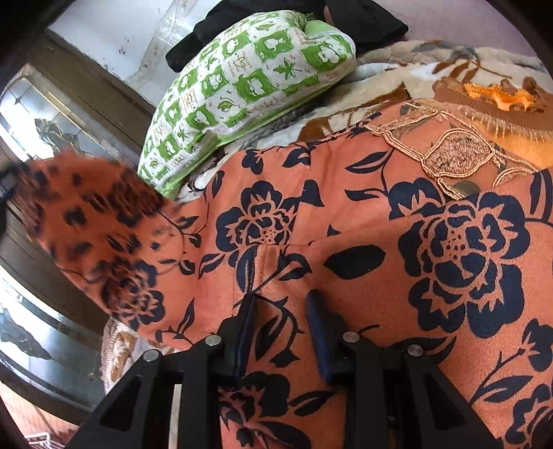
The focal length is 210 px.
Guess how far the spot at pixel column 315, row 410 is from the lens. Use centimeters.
Roughly 7.3 cm from the viewpoint.

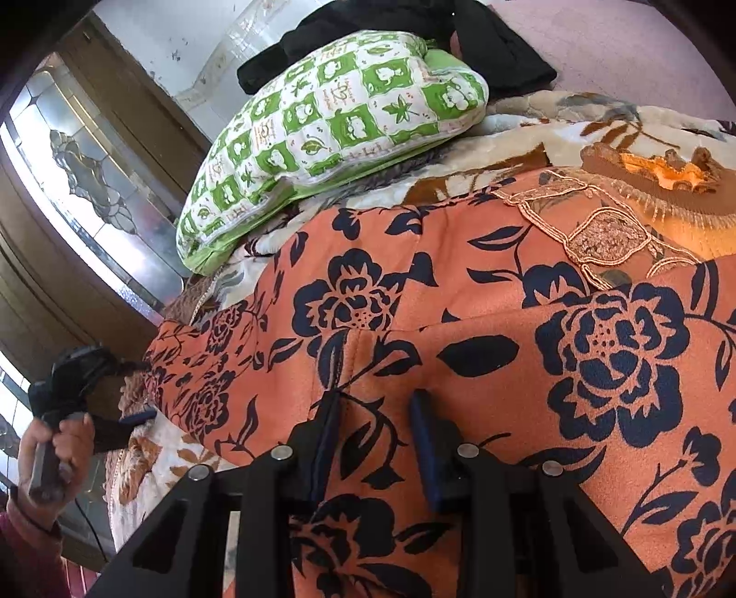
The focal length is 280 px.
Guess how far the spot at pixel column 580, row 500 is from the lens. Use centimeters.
Roughly 4.9 cm from the viewpoint.

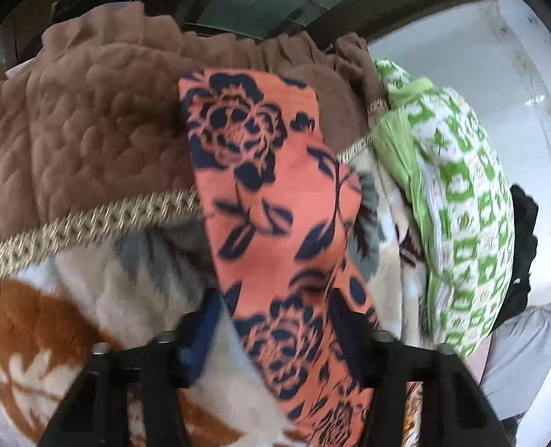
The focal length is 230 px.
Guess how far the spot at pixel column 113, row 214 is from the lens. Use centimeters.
Roughly 8.9 cm from the viewpoint.

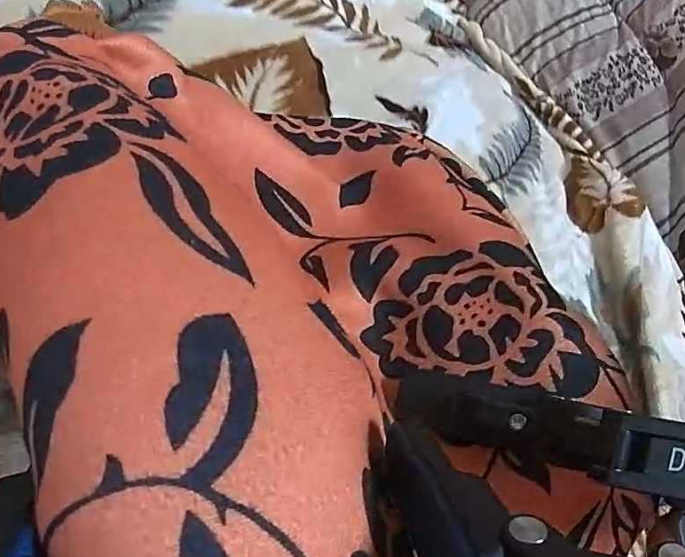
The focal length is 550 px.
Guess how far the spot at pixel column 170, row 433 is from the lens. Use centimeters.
Roughly 7.9 cm from the viewpoint.

